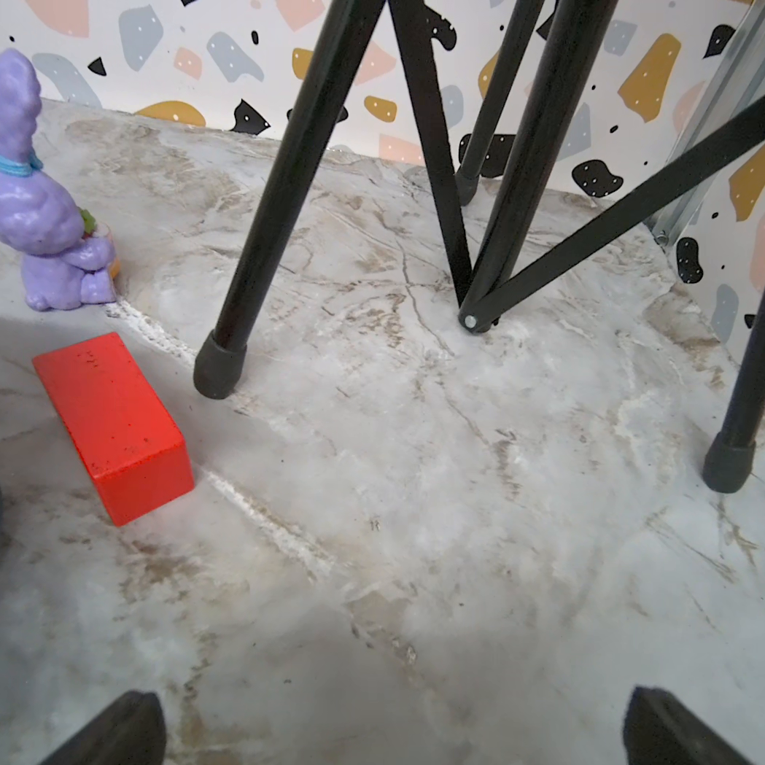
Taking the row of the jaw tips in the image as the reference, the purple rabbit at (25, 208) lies above it.
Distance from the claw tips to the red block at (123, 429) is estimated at 4.8 inches.
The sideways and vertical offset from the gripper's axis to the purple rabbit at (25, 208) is 5.7 inches to the left and 3.0 inches up.
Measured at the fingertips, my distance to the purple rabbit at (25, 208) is 8.5 inches.
